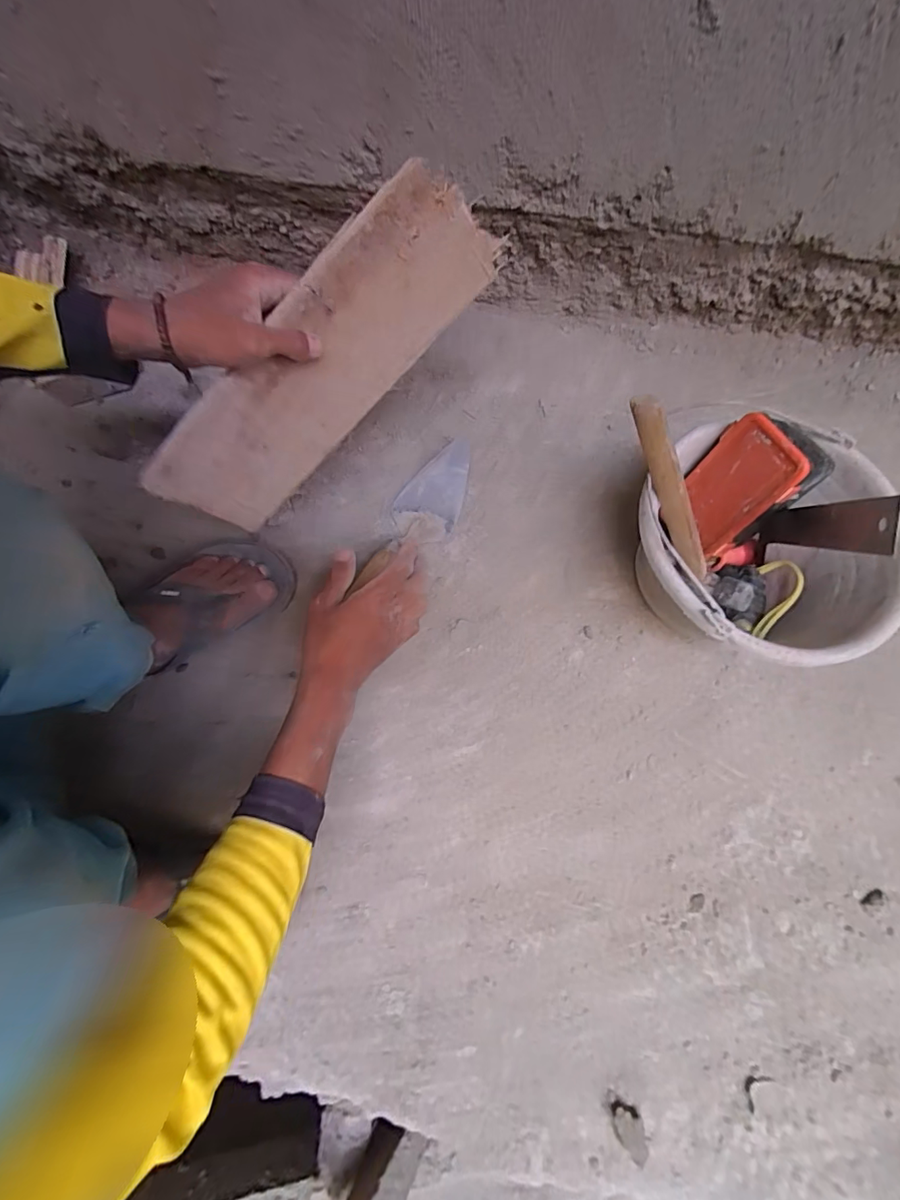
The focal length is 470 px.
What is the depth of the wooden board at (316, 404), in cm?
41.2
